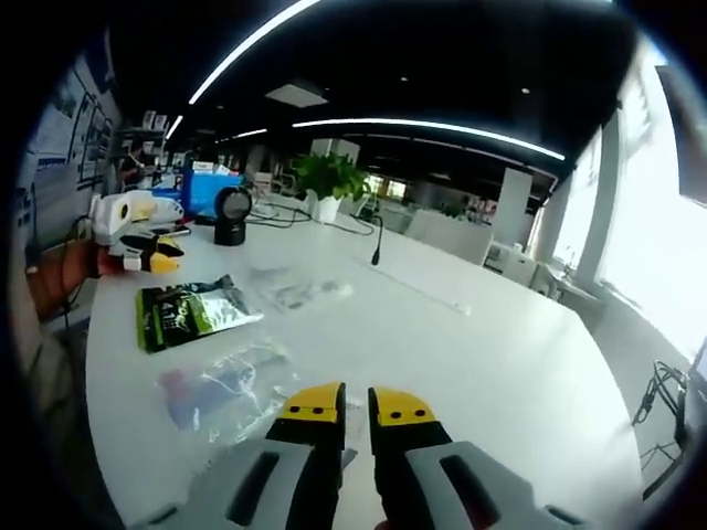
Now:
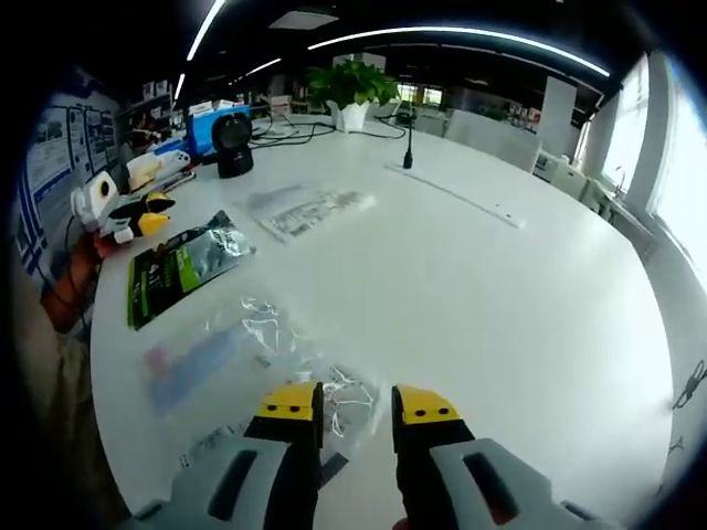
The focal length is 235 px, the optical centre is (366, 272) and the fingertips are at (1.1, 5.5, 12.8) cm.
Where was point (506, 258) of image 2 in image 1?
[455, 337]
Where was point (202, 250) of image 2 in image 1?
[215, 304]
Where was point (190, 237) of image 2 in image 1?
[200, 290]
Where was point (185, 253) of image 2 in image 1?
[197, 302]
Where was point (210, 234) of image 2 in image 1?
[220, 292]
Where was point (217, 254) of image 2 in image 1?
[229, 311]
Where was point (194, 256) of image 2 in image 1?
[208, 307]
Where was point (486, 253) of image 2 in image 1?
[439, 333]
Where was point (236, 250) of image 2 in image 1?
[246, 311]
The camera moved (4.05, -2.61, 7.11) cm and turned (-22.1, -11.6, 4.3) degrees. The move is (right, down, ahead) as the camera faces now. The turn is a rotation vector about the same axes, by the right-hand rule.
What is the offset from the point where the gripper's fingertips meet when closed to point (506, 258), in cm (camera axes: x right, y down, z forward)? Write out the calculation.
Same point in image 1: (455, 337)
Lens distortion: too large to triangulate
Depth ≈ 25.0 cm
Right of the camera ≈ 17.1 cm
Down from the camera ≈ -1.7 cm
Offset = (right, down, depth) - fingertips = (17.1, -1.7, 25.0) - (1.1, 5.5, 12.8) = (16.0, -7.2, 12.2) cm
Between the fingers? no
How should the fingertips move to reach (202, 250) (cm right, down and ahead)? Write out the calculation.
Same point in image 1: (215, 304)
Lens distortion: too large to triangulate
Depth ≈ 21.0 cm
Right of the camera ≈ -18.0 cm
Down from the camera ≈ -2.5 cm
Offset = (right, down, depth) - fingertips = (-18.0, -2.5, 21.0) - (1.1, 5.5, 12.8) = (-19.1, -8.0, 8.2) cm
Between the fingers? no
